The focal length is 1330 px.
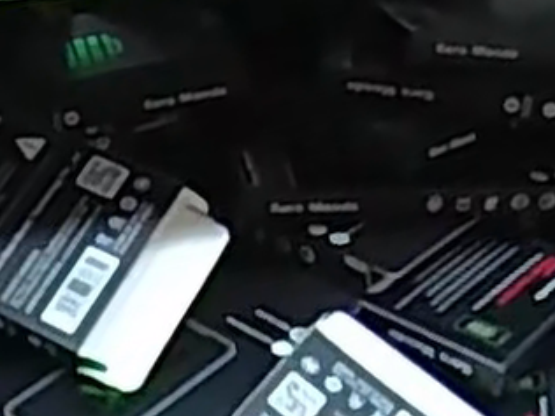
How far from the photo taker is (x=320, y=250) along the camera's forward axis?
49.3 cm

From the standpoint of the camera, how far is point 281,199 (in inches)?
19.39

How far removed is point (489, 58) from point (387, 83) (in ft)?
0.133

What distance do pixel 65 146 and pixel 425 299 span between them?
14.2cm

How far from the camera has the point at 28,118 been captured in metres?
0.490

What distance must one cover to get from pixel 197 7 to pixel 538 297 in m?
0.198

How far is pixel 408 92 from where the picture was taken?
516 mm

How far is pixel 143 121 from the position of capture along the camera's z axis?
539mm

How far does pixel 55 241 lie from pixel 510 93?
0.602 ft

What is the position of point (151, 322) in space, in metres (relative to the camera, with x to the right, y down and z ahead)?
(-0.043, 0.039, 0.454)

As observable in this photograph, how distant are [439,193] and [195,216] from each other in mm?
95

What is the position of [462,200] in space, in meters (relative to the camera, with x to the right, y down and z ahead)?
(0.069, -0.003, 0.508)

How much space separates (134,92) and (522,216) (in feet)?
0.529

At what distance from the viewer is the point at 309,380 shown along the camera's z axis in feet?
1.440

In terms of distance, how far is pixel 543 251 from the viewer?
1.701 feet

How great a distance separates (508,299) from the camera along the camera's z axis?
1.613 feet

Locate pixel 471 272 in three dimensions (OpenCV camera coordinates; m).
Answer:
(0.071, 0.024, 0.505)

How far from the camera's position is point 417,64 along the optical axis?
0.514m
